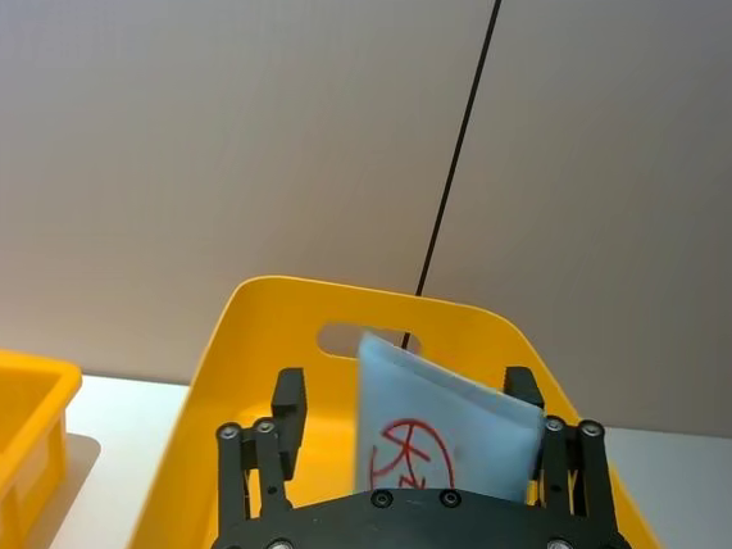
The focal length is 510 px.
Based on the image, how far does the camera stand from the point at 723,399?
48.2 cm

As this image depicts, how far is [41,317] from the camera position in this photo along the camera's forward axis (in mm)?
379

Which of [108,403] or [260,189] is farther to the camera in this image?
[108,403]

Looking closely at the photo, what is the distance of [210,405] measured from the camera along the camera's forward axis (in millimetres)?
279

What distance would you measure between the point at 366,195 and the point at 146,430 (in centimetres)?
23.1

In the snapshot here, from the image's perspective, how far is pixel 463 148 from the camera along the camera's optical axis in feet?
1.156

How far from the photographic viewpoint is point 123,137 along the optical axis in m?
0.328

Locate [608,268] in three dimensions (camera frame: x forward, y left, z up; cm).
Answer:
(40.6, -19.8, 0.5)

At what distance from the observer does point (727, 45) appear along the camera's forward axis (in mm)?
337

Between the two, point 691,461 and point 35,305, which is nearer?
point 35,305

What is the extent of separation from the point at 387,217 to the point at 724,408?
1.319 feet

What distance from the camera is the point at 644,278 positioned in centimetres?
41.3

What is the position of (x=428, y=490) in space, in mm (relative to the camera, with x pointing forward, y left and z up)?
(121, -15, -53)

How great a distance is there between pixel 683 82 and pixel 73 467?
0.483 metres

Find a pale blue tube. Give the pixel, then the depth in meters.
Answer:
(445, 427), 0.146 meters

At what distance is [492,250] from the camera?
15.33 inches

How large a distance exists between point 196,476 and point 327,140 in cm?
21.9

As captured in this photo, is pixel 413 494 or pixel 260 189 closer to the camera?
pixel 413 494
